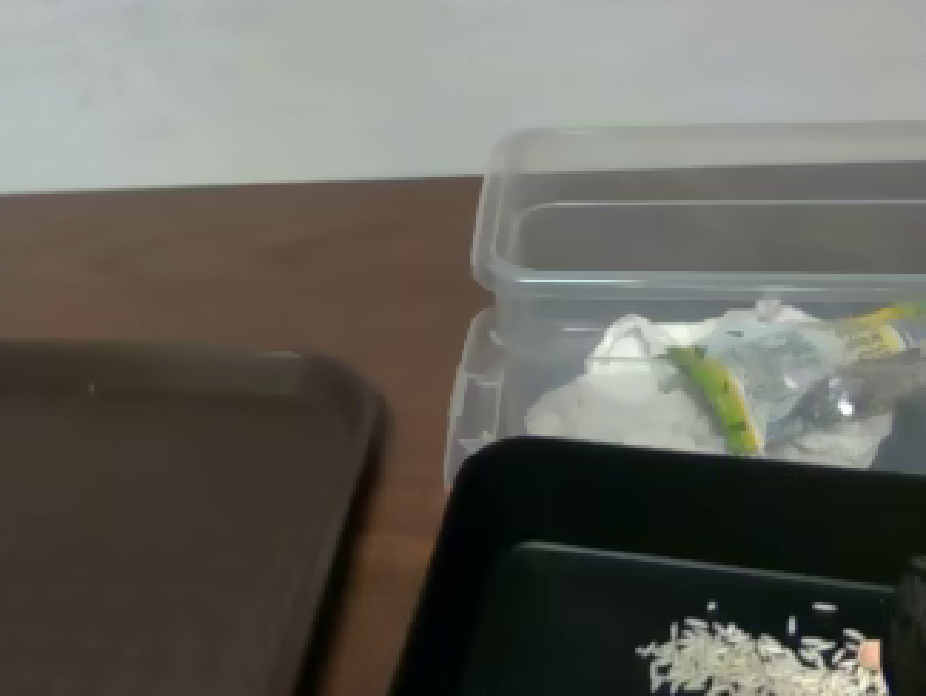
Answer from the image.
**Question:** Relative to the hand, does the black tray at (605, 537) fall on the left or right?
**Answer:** Right.

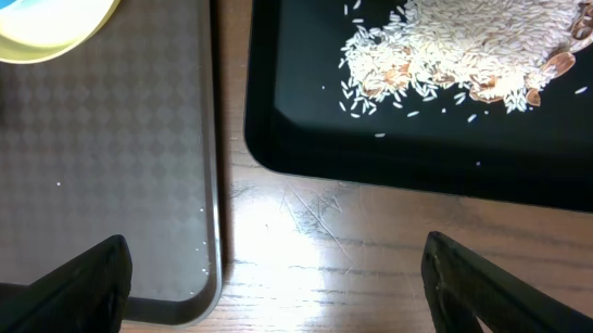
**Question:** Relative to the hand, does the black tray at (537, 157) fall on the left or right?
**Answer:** Right.

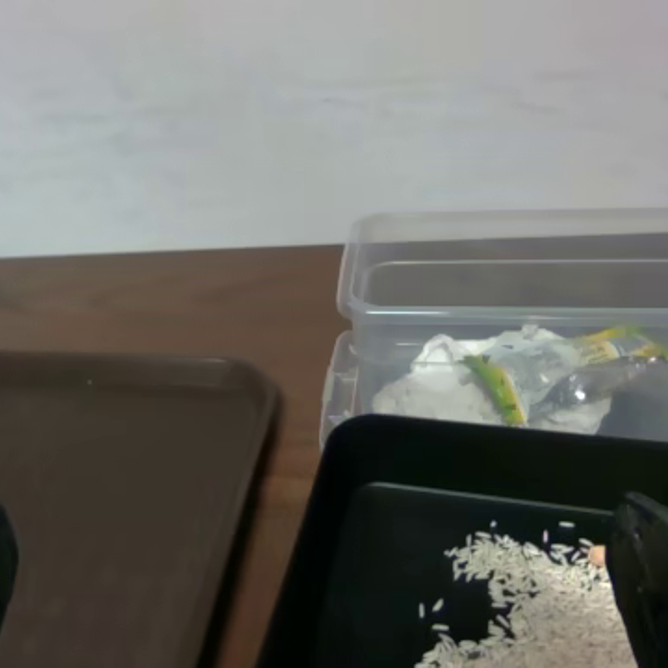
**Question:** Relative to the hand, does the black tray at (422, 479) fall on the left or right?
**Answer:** Right.

